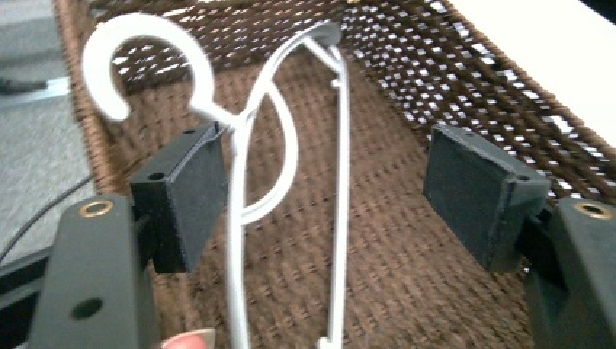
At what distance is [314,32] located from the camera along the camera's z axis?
0.35m

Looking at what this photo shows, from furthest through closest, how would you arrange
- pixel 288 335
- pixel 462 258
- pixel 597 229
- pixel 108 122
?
pixel 462 258 → pixel 288 335 → pixel 108 122 → pixel 597 229

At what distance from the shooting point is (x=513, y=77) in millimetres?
216

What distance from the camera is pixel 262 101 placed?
1.015 ft

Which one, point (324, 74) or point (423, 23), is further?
point (324, 74)

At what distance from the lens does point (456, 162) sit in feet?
0.32

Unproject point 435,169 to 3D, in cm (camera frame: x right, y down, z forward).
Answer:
(4.5, -0.2, 10.9)

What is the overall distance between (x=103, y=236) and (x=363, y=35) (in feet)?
1.12

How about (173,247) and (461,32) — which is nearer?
(173,247)

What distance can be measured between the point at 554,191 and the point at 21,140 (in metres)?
1.36

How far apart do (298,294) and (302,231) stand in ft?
0.15

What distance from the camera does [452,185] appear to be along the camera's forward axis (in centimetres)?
9.9

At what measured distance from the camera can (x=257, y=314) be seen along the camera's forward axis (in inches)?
8.19

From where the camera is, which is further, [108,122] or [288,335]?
[288,335]

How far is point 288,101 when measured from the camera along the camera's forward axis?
316mm

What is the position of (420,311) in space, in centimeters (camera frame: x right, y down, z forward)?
(8.3, 10.0, 22.7)

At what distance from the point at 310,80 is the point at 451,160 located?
0.848ft

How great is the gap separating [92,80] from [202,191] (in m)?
0.11

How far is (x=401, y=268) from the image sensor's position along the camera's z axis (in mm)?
243

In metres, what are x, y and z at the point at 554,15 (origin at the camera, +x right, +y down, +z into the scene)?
(0.434, -0.278, 0.546)

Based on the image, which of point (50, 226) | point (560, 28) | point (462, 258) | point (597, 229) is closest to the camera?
point (597, 229)

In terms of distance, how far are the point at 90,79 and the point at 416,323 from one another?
24.9 centimetres

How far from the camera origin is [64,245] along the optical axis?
6.2 cm
